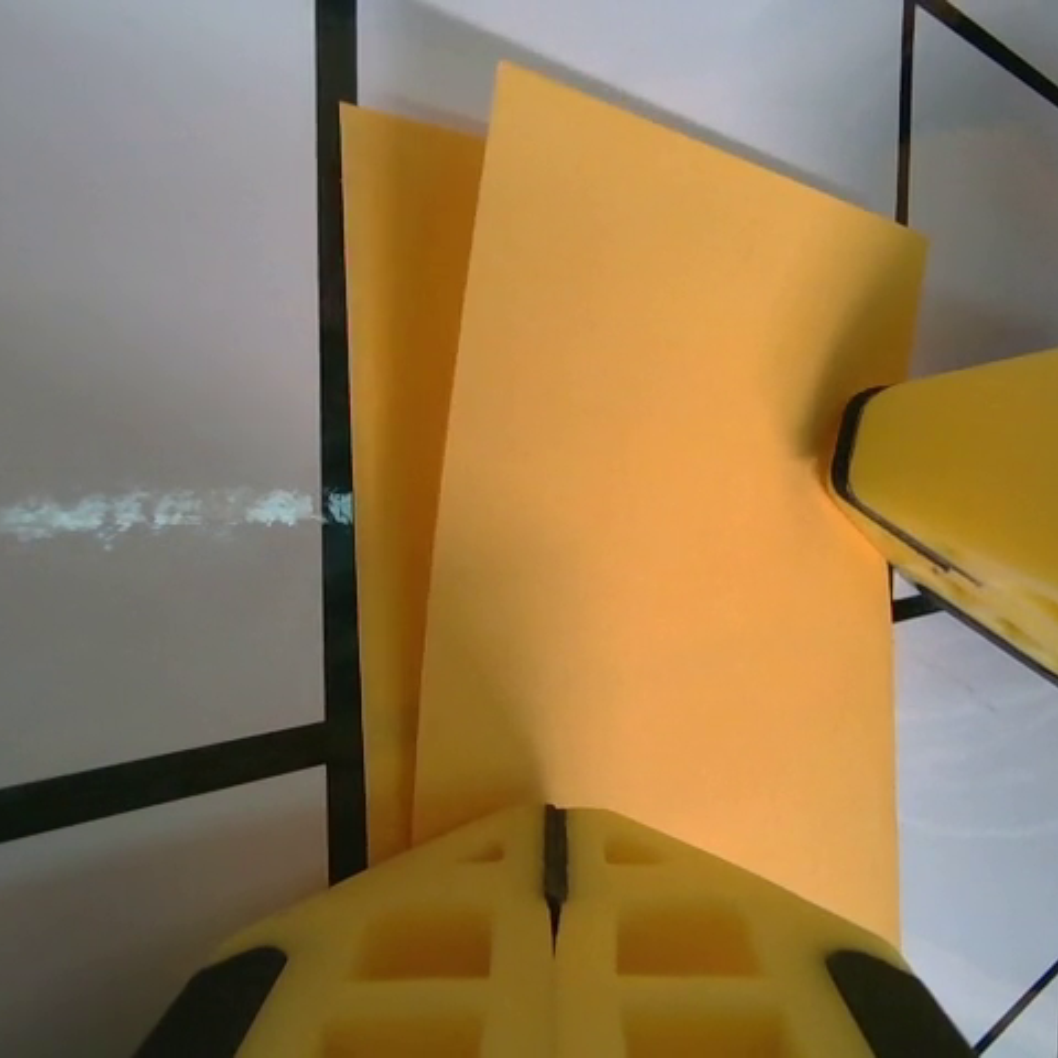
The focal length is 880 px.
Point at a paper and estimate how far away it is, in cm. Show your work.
Position in the image: (411, 175)
Edge pixels: (412, 122), (412, 794)
Apparent size = 794 − 122 = 672 px
Real size ≈ 6.4 cm
Distance = focal length × real size / apparent size = 880 × 6.4 / 672 = 8.4 cm
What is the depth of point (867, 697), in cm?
14.0
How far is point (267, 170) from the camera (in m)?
0.07
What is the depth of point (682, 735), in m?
0.11
